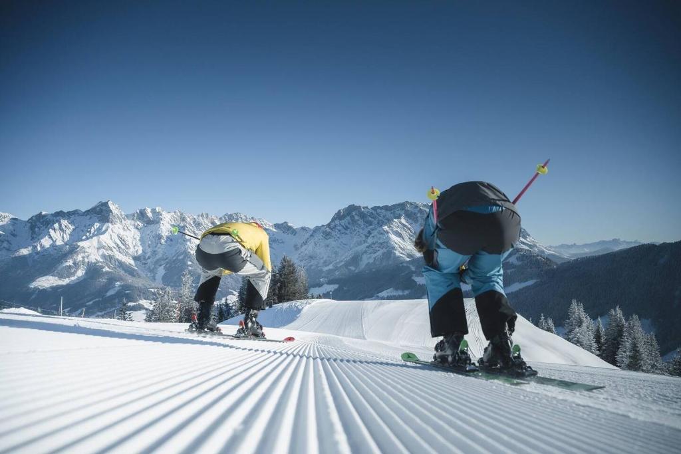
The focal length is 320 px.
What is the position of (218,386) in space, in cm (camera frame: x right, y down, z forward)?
(-64, 84, 169)

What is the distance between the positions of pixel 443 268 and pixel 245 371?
2.35 m

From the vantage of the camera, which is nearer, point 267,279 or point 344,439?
point 344,439

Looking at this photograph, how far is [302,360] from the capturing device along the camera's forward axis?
10.8 feet

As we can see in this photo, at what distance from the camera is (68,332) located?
3.81 m

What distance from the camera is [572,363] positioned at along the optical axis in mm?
11914

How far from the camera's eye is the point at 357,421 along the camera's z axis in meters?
1.30

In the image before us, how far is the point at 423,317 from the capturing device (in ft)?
55.3

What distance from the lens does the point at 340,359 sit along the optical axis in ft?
12.2

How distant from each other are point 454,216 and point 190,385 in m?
2.71

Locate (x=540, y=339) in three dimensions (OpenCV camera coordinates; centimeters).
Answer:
(826, 465, 1323)

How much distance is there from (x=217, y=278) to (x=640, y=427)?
6.03 metres

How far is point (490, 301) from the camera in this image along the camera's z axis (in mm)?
3311

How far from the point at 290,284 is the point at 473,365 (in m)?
40.1

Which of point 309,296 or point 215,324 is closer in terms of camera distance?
point 215,324

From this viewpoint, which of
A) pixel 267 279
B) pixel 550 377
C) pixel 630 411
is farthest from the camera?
pixel 267 279

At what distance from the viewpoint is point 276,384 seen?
191 centimetres

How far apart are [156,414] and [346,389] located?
1.13 meters

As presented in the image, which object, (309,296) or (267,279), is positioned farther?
(309,296)

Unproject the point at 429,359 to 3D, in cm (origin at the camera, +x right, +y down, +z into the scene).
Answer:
(135, 201, 487)

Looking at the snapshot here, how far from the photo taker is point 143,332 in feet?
17.9

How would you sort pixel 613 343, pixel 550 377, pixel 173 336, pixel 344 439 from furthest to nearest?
pixel 613 343
pixel 173 336
pixel 550 377
pixel 344 439

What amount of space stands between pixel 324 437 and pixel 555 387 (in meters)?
2.31
